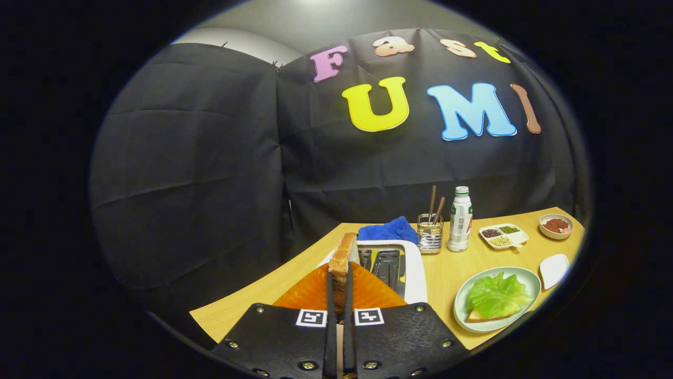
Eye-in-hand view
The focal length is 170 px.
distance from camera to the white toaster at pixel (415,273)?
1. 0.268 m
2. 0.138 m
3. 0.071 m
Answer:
2. 0.138 m
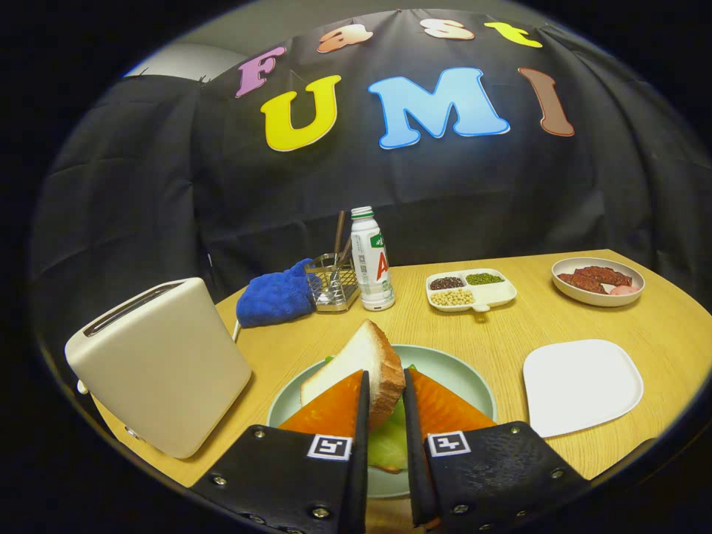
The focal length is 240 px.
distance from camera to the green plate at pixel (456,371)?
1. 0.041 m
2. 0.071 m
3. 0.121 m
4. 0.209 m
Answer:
4. 0.209 m
